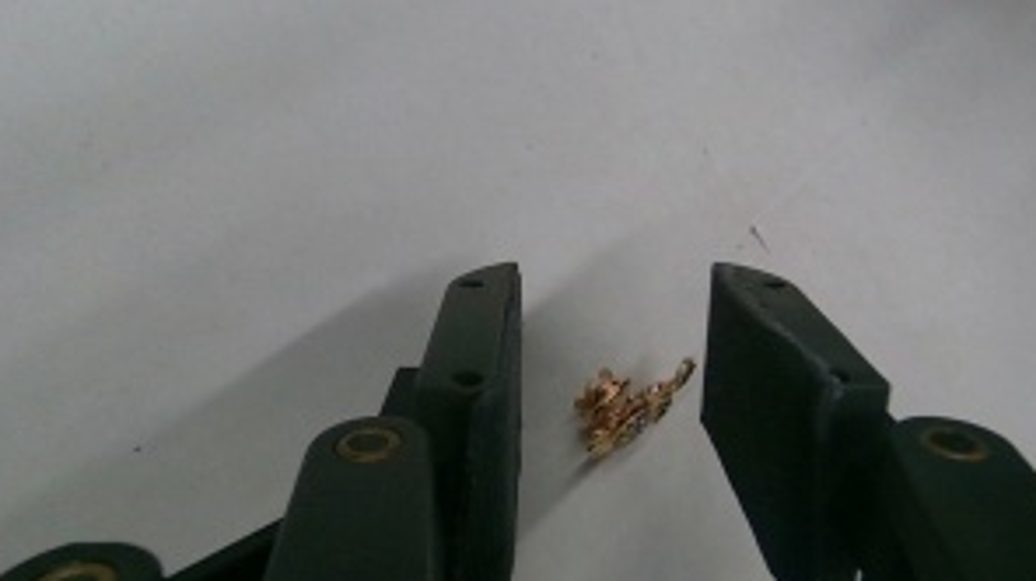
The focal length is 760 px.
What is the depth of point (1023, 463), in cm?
6.9
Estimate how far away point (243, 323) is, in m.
0.105
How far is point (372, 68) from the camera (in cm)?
12.1
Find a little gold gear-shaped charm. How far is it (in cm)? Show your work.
Pixel: (617, 411)
Edges: (605, 367), (649, 422)
Span in the image = sqrt((649 - 605)**2 + (422 - 367)**2) = 70 px
True span ~ 1.2 cm
Distance = focal length * true span / span in the image = 760 * 1.2 / 70 = 13.0 cm
